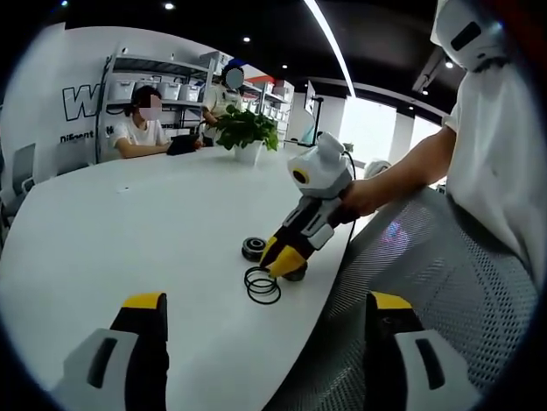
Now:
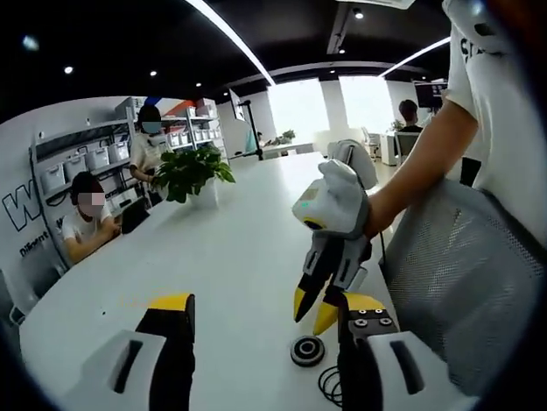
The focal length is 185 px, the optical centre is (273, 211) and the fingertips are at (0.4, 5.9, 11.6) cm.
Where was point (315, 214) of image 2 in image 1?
[303, 166]
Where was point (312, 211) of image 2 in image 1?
[300, 163]
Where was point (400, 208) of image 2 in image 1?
[381, 200]
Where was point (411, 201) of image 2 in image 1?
[392, 199]
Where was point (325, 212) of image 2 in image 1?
[311, 167]
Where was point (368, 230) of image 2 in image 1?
[345, 199]
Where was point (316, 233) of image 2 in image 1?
[303, 195]
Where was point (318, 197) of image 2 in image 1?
[309, 154]
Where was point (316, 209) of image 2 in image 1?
[304, 162]
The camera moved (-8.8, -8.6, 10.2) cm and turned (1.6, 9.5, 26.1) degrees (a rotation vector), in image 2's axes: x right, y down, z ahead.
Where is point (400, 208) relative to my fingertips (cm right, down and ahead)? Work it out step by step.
Match in image 1: (381, 200)
Lens distortion: too large to triangulate
Depth by eye ≈ 22.9 cm
Right of the camera ≈ 18.9 cm
Down from the camera ≈ -0.5 cm
Offset = (right, down, depth) - fingertips = (18.9, -0.5, 22.9) - (0.4, 5.9, 11.6) = (18.5, -6.4, 11.3) cm
Between the fingers? no
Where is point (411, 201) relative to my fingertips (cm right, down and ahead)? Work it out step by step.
Match in image 1: (392, 199)
Lens distortion: too large to triangulate
Depth by eye ≈ 23.0 cm
Right of the camera ≈ 21.5 cm
Down from the camera ≈ -1.5 cm
Offset = (right, down, depth) - fingertips = (21.5, -1.5, 23.0) - (0.4, 5.9, 11.6) = (21.1, -7.4, 11.4) cm
Between the fingers? no
